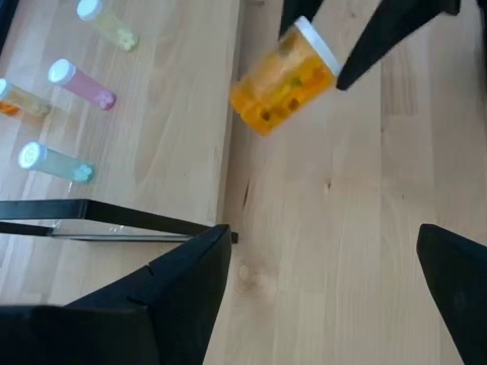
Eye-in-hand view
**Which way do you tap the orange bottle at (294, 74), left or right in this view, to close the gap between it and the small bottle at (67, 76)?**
Left

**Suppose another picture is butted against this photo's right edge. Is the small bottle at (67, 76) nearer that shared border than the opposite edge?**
No

